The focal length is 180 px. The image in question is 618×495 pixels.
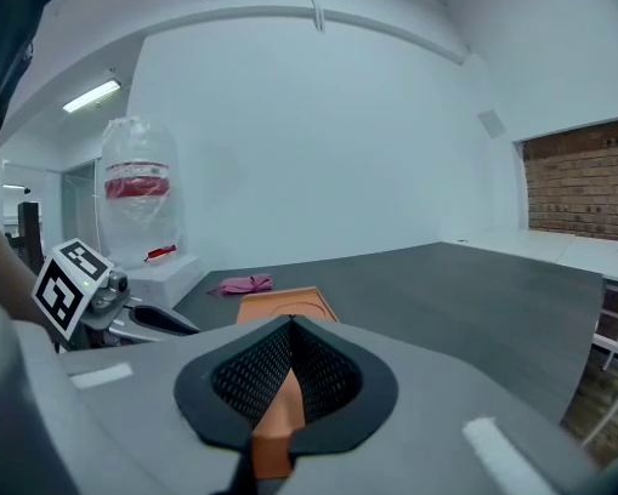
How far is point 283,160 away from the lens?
68.0 centimetres

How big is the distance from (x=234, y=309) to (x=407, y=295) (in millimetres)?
402

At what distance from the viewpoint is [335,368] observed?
72 mm

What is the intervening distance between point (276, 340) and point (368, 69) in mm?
1140

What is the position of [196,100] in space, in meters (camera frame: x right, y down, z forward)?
(-0.476, -0.621, 0.554)

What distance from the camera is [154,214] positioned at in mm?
403

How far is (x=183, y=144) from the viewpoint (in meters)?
0.586

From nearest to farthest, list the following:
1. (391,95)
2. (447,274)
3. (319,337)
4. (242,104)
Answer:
(319,337), (447,274), (242,104), (391,95)

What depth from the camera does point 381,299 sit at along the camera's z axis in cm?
41.2

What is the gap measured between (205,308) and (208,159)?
56.6cm

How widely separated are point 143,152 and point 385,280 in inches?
30.29

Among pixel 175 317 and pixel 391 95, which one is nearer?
pixel 175 317

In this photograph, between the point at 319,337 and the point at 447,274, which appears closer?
the point at 319,337

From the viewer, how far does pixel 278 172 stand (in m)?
0.685

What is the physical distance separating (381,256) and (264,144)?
665 mm

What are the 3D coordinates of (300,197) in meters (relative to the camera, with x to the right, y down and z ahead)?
(-0.033, -0.202, 0.719)

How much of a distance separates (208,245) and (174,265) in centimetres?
21.5

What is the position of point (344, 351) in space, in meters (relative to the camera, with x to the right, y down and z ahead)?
(0.015, 0.043, 0.072)

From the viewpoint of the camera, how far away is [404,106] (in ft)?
2.397

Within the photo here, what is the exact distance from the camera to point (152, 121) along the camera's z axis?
35.6 cm

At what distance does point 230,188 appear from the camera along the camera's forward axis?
0.660 metres

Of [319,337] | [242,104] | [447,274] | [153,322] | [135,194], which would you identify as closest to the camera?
[319,337]

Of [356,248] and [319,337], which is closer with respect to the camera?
[319,337]
